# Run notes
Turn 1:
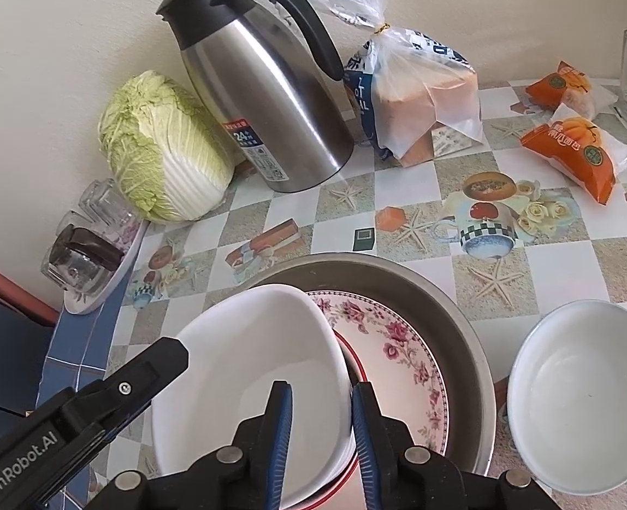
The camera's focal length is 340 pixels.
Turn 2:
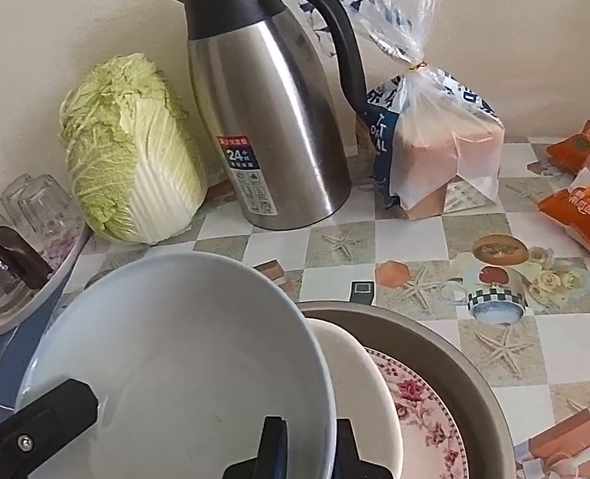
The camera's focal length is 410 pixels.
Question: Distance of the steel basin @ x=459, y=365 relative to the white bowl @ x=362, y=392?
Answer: Around 97 millimetres, point to point.

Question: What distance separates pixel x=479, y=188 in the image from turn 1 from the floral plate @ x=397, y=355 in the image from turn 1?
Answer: Roughly 188 millimetres.

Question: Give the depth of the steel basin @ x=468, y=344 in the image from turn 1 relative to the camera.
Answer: Depth: 173 millimetres.

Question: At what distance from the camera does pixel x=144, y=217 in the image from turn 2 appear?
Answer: Depth: 413 millimetres.

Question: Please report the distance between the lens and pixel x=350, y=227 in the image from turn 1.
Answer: It's roughly 330 millimetres from the lens.

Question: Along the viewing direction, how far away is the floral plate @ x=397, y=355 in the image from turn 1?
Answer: Maybe 205 millimetres.

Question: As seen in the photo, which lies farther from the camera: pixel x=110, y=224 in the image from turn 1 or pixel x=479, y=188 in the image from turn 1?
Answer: Pixel x=110, y=224 in the image from turn 1, by depth.

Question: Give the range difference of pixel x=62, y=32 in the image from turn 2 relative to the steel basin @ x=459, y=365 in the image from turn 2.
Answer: About 203 millimetres further away.

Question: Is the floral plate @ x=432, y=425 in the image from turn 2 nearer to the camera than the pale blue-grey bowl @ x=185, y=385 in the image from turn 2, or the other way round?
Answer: The pale blue-grey bowl is nearer.

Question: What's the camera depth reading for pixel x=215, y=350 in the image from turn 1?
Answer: It's 171 millimetres away.

